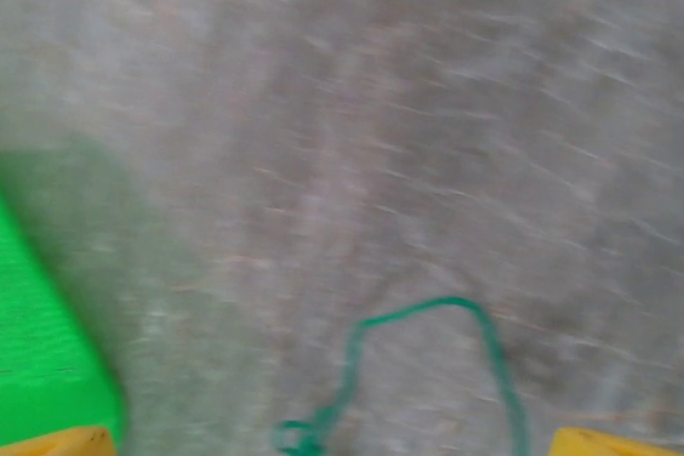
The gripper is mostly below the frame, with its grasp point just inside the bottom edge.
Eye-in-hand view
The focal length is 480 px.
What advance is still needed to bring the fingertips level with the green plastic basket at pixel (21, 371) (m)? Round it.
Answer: Roughly 0.13 meters.
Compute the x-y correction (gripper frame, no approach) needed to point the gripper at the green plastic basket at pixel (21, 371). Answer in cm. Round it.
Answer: Left: 16 centimeters, then down: 8 centimeters.
